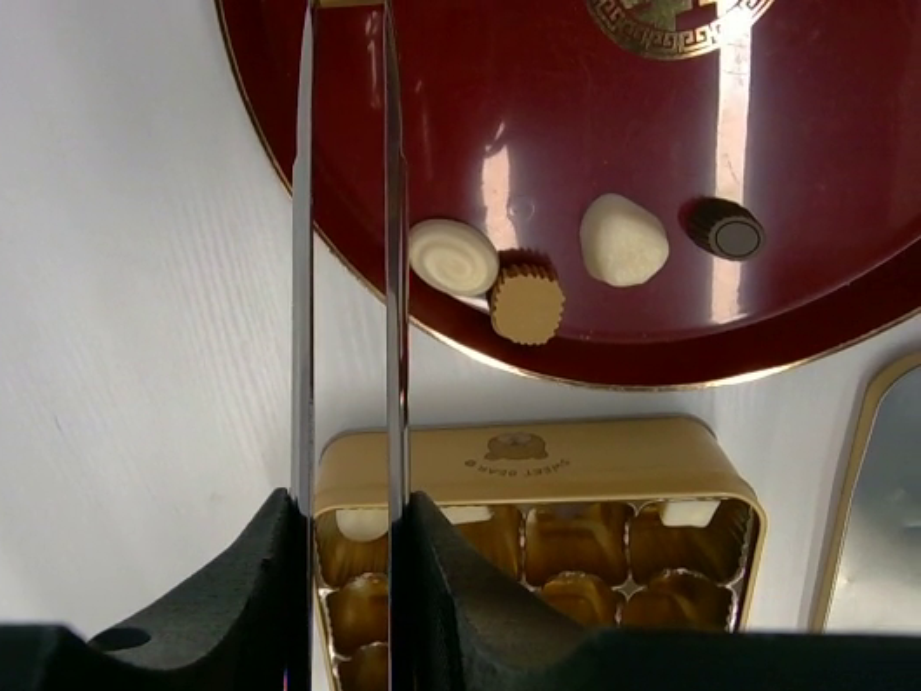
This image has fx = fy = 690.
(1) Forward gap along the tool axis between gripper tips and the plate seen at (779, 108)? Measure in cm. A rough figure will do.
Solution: Only counting the approach direction, the plate seen at (779, 108) is forward of the fingertip plane by 15 cm.
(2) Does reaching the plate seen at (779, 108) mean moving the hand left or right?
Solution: Measured against the claw, the plate seen at (779, 108) lies right.
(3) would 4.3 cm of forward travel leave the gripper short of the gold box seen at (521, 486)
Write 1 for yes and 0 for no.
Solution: 1
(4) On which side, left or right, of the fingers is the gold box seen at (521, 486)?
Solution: To bring the tool in line with the gold box seen at (521, 486), nudge it right.
